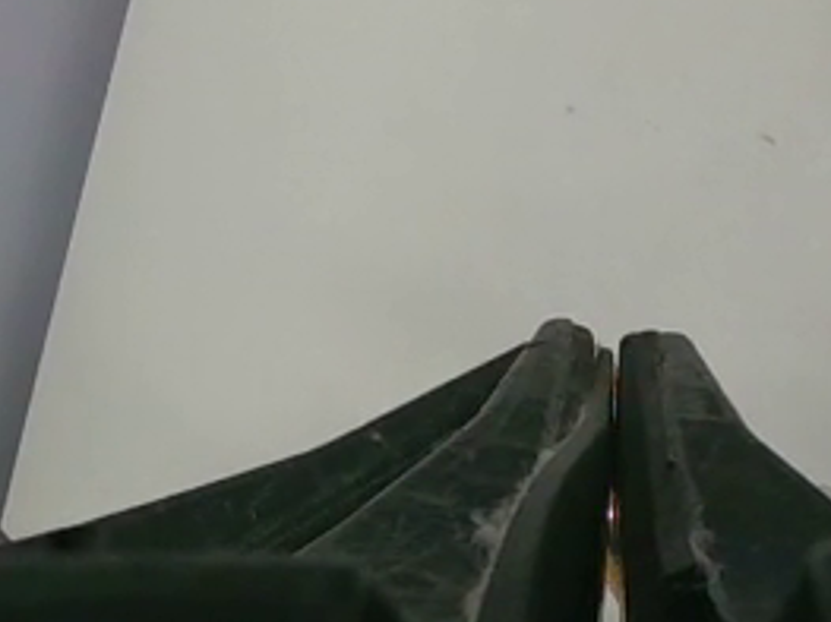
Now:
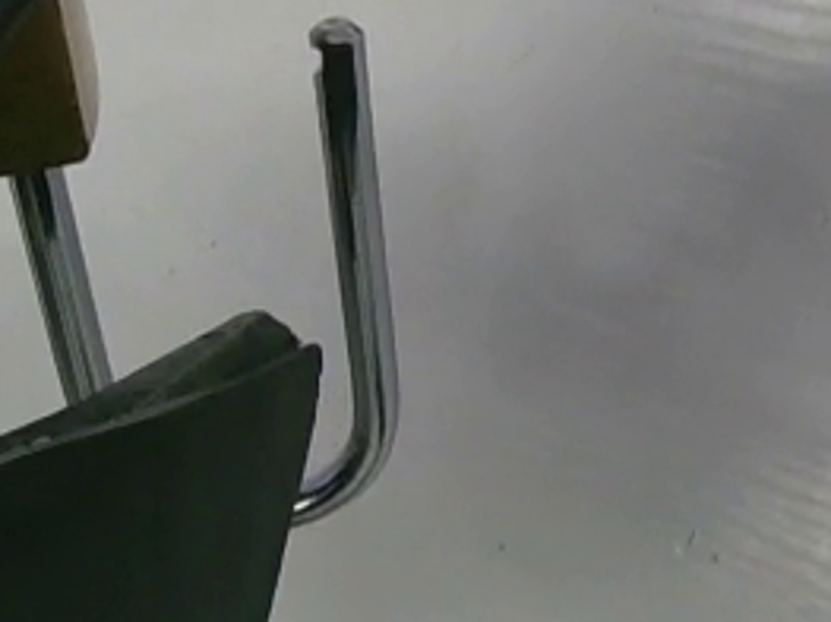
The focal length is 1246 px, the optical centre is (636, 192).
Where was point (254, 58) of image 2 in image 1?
[643, 267]
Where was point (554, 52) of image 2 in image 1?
out of view
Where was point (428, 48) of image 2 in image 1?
[782, 256]
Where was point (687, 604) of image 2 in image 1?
out of view
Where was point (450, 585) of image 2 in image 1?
out of view
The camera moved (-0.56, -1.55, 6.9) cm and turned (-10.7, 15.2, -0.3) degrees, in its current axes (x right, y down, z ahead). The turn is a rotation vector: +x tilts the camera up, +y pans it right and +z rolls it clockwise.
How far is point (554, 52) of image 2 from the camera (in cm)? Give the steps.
Same point in image 1: out of view, so can't triangulate
Depth ≈ 26.7 cm
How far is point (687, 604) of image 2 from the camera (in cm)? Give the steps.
Same point in image 1: out of view, so can't triangulate
Depth ≈ 24.8 cm
